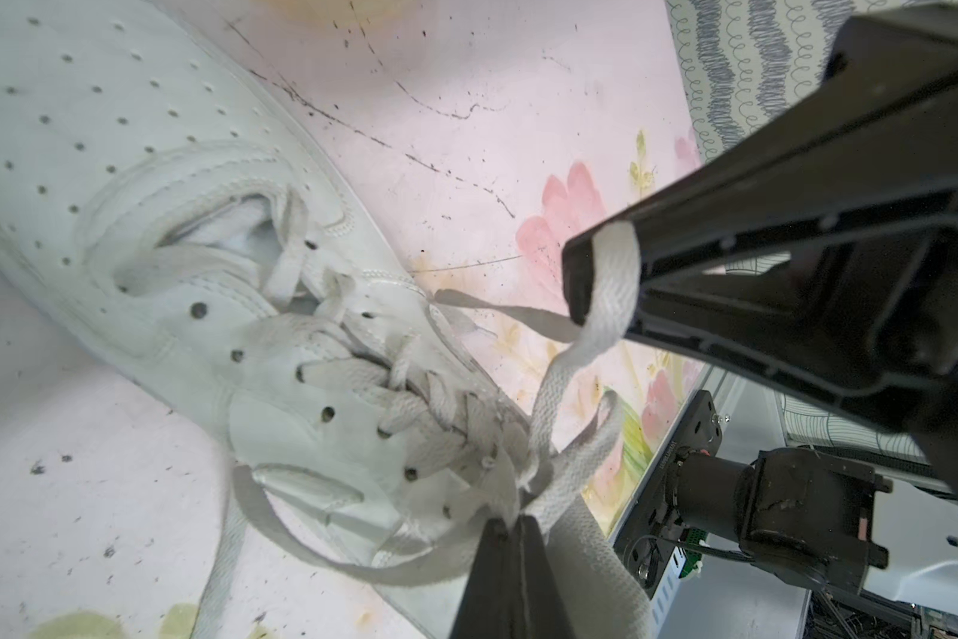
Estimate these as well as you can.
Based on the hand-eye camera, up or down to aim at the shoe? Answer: up
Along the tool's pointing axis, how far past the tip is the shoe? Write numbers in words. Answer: four centimetres
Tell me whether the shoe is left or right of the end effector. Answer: left
